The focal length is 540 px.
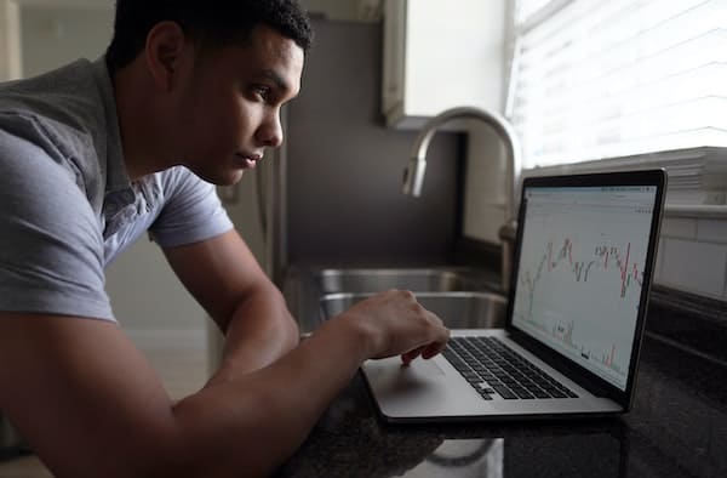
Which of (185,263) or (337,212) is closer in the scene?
(185,263)

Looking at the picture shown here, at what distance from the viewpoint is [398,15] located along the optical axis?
1817mm

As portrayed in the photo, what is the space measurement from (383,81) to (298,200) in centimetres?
56

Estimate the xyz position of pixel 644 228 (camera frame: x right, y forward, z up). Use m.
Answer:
(0.29, 0.56, 0.01)

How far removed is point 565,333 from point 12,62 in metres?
3.52

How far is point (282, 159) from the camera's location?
208 centimetres

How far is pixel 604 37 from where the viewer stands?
1236mm

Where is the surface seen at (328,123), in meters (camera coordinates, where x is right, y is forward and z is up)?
(-0.13, 2.11, 0.45)

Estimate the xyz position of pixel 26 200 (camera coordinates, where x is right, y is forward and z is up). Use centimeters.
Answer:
(-30, 48, 3)

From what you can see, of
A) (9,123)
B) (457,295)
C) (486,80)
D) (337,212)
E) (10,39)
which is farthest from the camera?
(10,39)

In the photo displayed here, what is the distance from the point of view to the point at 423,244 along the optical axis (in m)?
2.15

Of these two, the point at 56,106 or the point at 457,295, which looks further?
the point at 457,295

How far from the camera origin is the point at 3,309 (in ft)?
1.48

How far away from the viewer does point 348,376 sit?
0.57m

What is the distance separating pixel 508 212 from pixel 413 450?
0.92 meters

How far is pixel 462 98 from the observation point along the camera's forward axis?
5.79 ft

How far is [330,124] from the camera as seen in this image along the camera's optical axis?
2105mm

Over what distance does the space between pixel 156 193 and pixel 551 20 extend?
3.91 ft

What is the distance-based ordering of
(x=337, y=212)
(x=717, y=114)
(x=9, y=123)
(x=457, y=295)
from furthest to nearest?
(x=337, y=212) → (x=457, y=295) → (x=717, y=114) → (x=9, y=123)

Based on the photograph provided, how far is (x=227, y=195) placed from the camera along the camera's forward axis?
10.1 ft

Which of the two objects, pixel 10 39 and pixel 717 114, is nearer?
pixel 717 114

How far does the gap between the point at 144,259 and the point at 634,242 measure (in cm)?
389

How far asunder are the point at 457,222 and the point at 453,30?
2.42 ft
